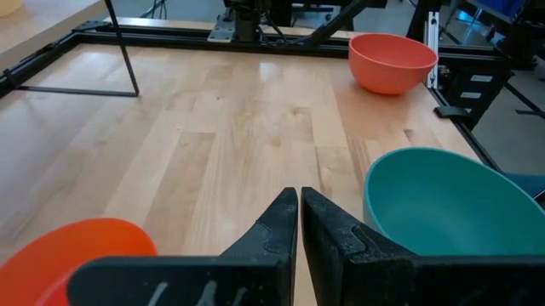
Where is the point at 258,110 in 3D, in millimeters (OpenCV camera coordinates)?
(-26, -74, 442)

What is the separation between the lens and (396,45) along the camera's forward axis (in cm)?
52.9

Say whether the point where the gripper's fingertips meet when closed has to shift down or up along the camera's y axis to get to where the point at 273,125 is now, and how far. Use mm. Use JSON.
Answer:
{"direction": "up", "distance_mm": 65}

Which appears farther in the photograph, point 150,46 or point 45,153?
point 150,46

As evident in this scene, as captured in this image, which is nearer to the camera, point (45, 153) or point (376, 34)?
point (45, 153)

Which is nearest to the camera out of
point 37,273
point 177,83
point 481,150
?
point 37,273

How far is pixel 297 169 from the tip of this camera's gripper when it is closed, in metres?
0.241

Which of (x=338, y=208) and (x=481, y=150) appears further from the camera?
(x=481, y=150)

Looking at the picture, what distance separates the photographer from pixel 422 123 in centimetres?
43.8

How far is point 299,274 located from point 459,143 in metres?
0.321

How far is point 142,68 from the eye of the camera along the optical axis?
52.5 centimetres

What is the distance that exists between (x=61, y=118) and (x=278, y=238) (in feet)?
1.529

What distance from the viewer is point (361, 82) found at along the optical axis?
0.484m

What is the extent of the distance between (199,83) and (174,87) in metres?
0.045

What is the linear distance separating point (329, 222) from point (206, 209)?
0.244 metres

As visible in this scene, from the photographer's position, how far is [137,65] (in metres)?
0.533

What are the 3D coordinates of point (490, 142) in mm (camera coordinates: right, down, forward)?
(1473, -94, 1867)

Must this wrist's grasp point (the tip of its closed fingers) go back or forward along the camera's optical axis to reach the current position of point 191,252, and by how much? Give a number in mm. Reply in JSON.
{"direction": "forward", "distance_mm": 153}

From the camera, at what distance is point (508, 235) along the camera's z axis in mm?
241

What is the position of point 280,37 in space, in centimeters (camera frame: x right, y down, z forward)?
(1.3, -26.8, 62.2)

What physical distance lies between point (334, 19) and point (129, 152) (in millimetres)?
473

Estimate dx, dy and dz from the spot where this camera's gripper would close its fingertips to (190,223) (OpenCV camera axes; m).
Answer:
(-0.098, 0.051, 0.177)

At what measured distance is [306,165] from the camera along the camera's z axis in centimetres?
35.5

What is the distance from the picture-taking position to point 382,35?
531 millimetres

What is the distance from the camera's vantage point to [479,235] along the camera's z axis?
0.261 m

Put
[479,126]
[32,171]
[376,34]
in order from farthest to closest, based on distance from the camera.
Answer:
[479,126]
[376,34]
[32,171]

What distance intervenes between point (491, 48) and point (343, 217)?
77.9 cm
